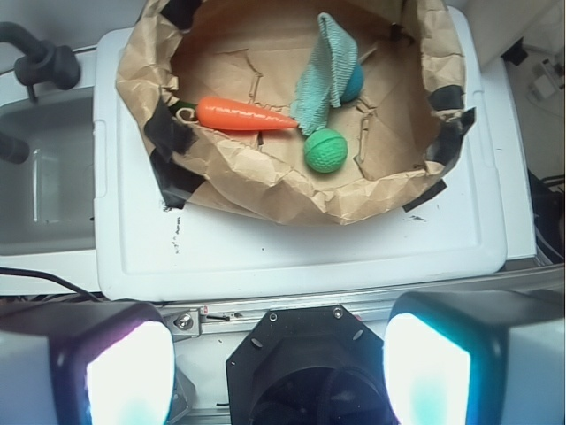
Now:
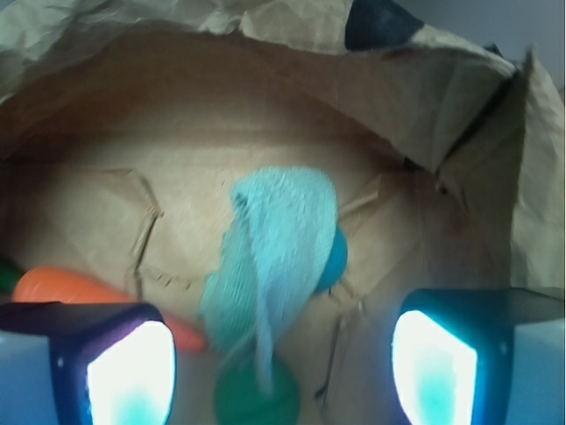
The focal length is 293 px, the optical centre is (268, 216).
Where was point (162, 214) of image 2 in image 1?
[262, 75]
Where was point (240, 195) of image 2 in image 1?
[322, 16]
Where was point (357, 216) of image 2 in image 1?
[367, 66]
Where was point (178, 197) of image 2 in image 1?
[270, 65]
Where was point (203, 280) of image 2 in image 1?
[288, 106]
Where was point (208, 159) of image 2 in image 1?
[285, 45]
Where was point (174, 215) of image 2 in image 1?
[269, 75]
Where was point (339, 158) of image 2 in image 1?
[355, 38]
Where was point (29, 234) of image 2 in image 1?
[188, 90]
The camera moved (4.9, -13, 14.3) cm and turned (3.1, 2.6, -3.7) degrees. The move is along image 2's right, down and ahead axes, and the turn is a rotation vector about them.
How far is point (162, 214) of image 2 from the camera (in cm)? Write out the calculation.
Match in image 1: (262, 75)
Lens distortion: small
Without the rotation = (262, 75) rotated by (-3.1, -2.6, 3.7) degrees = (257, 93)
Shift in y = 93 - 214 = -121 px
Pixels from centre = 93 - 216 = -123 px
Depth = (focal length * move down - pixels from centre * move ahead) / shift = (293 * (-13) - (-123) * 14.3) / (-121) = (-3809 - (-1758.9)) / (-121) = -2050.1 / (-121) = 16.9 cm
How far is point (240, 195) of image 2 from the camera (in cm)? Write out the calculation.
Match in image 1: (322, 16)
Lens distortion: too large to triangulate
Estimated depth: about 7.7 cm
